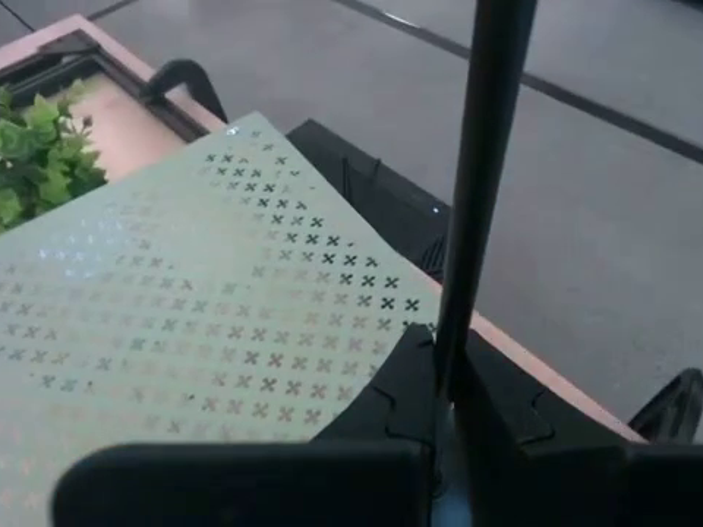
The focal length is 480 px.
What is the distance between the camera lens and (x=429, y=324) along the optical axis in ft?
0.686

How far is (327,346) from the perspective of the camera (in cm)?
21.4

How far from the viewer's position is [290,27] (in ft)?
7.646

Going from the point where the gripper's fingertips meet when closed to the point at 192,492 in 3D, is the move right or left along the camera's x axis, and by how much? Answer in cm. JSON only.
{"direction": "left", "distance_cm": 3.3}

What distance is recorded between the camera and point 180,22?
8.233 feet

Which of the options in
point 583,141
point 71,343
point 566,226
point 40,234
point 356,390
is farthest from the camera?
point 583,141

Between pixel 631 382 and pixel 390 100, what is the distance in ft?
4.387

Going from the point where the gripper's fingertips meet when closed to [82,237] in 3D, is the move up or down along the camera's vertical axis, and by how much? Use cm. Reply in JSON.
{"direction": "up", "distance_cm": 3.3}

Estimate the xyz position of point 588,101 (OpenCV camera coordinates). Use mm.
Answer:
(883, -605, 1696)

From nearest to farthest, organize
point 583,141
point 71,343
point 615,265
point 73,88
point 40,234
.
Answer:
1. point 71,343
2. point 40,234
3. point 73,88
4. point 615,265
5. point 583,141

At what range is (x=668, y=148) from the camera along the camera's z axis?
4.940 ft

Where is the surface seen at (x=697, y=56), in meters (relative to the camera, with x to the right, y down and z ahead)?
(1.372, -0.824, 1.754)

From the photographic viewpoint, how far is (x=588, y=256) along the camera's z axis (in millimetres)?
1322

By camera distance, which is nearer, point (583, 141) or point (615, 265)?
point (615, 265)

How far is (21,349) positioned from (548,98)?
187.1 centimetres

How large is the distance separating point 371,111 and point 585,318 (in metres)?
1.124

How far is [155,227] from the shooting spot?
272 millimetres

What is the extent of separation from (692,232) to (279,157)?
145.8 cm

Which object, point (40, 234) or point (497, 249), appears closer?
point (40, 234)

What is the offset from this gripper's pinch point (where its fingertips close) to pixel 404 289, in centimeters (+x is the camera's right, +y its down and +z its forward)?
(0.5, -0.7, 11.7)

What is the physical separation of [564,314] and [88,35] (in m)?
1.169

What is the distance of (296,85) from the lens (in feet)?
6.712

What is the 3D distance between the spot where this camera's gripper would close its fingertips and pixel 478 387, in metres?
0.034

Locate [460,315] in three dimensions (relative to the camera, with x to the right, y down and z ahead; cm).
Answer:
(1.9, 0.9, 8.1)

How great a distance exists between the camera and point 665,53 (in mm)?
1795

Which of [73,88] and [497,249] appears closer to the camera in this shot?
[73,88]

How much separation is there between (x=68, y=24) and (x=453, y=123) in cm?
131.0
